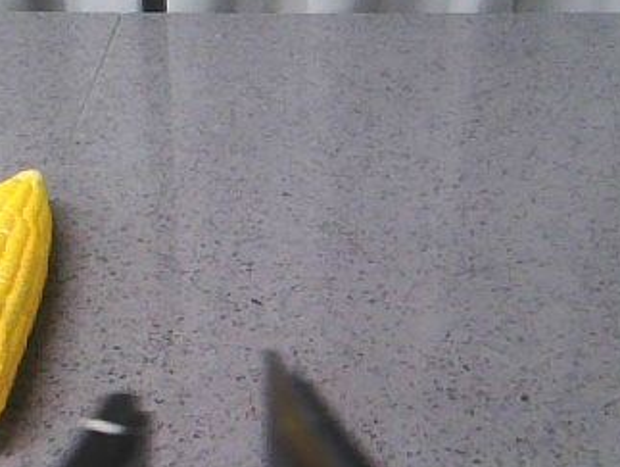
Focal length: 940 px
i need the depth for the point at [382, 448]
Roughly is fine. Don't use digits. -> three hundred eighty-two millimetres
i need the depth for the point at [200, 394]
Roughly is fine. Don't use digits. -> four hundred millimetres
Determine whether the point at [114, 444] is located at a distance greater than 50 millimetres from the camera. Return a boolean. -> true
